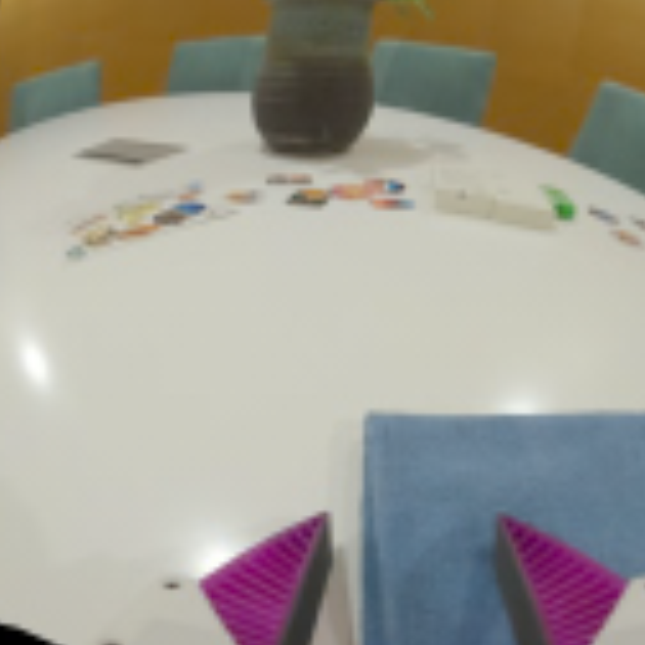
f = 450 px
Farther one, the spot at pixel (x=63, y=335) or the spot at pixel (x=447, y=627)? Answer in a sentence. Between the spot at pixel (x=63, y=335) and the spot at pixel (x=447, y=627), the object deeper in the scene is the spot at pixel (x=63, y=335).
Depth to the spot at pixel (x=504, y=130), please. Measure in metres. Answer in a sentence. The spot at pixel (x=504, y=130) appears at a camera distance of 2.400 metres.
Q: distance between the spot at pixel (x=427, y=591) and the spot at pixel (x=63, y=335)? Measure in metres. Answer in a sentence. Between the spot at pixel (x=427, y=591) and the spot at pixel (x=63, y=335), the distance is 0.316 metres.
